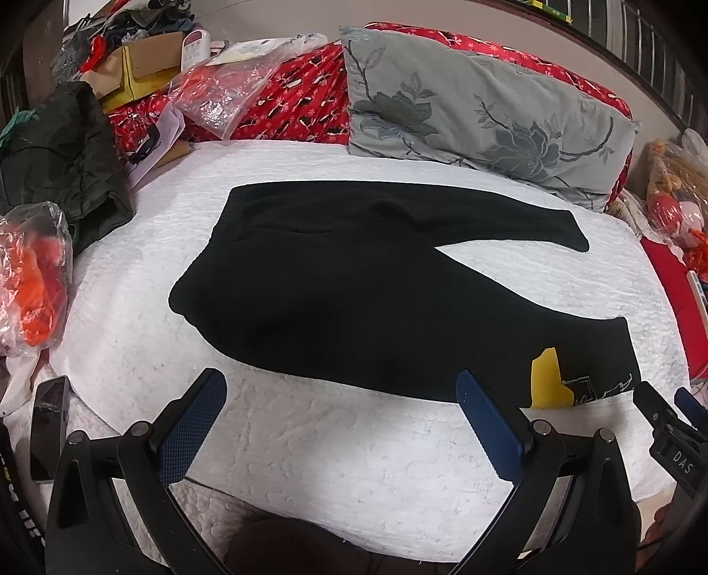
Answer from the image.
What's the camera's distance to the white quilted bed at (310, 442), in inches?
6.9 in or so.
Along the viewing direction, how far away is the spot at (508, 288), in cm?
Maybe 25.2 cm.
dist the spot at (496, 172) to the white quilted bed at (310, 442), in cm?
Straight line: 55.5 cm.
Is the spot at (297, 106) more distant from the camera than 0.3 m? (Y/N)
Y
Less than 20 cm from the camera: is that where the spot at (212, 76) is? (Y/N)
N
